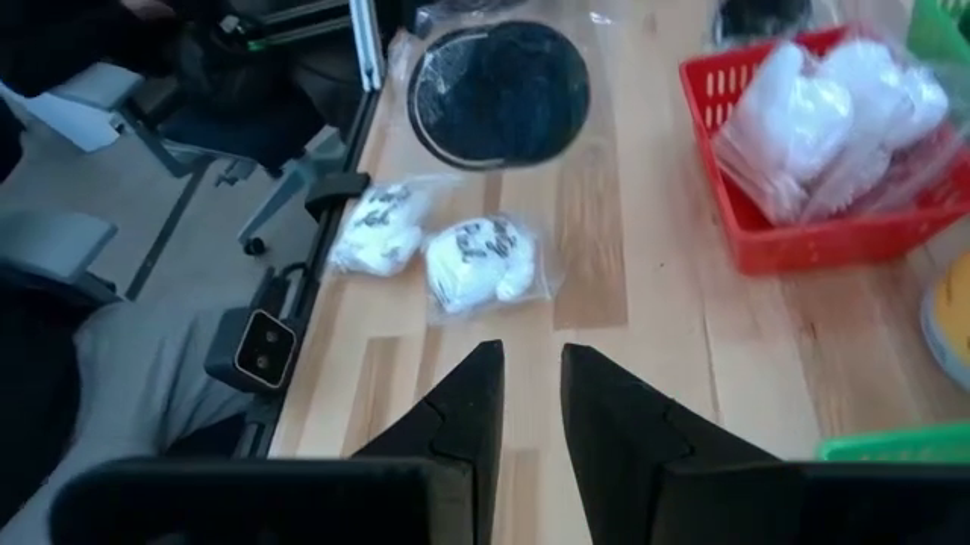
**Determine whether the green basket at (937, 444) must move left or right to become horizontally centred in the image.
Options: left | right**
left

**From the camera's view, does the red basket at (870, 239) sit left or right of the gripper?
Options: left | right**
right

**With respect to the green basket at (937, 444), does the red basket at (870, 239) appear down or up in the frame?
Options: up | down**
up

